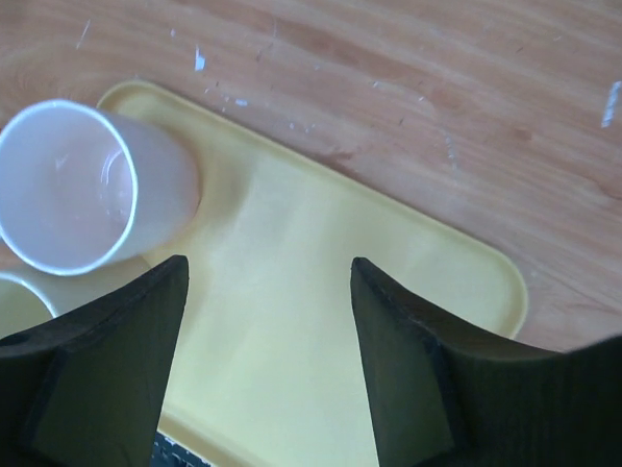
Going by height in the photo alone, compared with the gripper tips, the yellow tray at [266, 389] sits lower.
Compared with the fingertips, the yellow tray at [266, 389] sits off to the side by 0.007 m to the left.
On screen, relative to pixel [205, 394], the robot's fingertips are higher.
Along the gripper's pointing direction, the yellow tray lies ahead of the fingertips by 0.008 m.
